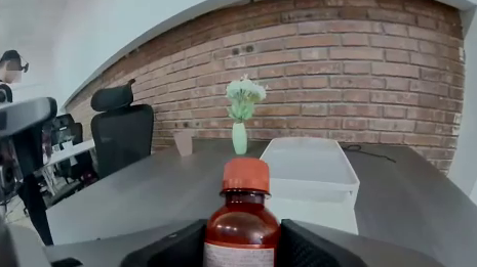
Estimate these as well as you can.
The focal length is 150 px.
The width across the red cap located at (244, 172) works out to 1.8 centimetres.
